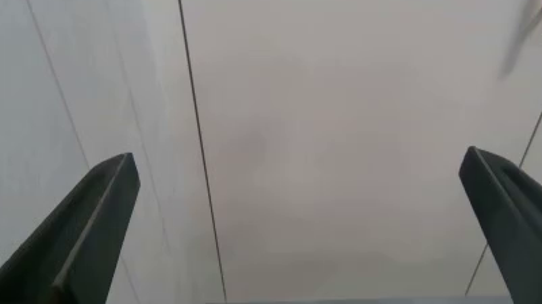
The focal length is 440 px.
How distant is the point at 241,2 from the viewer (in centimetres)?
48.2

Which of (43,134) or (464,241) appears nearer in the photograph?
(43,134)

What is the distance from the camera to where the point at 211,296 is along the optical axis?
0.74 metres

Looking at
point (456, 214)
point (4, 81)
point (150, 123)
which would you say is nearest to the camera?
point (4, 81)

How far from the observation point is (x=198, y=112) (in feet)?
1.85

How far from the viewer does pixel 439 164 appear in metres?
0.65

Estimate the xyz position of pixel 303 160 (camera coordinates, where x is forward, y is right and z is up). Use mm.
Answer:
(631, 45, -12)

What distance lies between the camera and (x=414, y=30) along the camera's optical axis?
0.52 meters

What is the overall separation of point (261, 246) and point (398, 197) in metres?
0.24

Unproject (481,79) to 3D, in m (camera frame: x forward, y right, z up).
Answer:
(0.567, 0.266, 0.092)

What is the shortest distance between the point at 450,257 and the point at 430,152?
0.773 ft

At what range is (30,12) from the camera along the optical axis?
28.7cm

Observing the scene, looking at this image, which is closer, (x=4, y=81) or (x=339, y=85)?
(x=4, y=81)

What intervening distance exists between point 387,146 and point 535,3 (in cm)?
24.0

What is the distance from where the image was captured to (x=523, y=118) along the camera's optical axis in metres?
0.61

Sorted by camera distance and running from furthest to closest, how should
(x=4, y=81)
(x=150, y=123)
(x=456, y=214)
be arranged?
(x=456, y=214)
(x=150, y=123)
(x=4, y=81)

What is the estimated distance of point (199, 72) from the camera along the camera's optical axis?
1.736 feet

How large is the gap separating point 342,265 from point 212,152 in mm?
333

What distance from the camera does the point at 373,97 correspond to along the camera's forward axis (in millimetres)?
573

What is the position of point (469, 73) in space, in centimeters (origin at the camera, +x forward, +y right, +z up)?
(56.0, 24.8, 9.7)

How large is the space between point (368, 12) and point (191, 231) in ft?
1.29

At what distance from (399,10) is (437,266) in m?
0.48
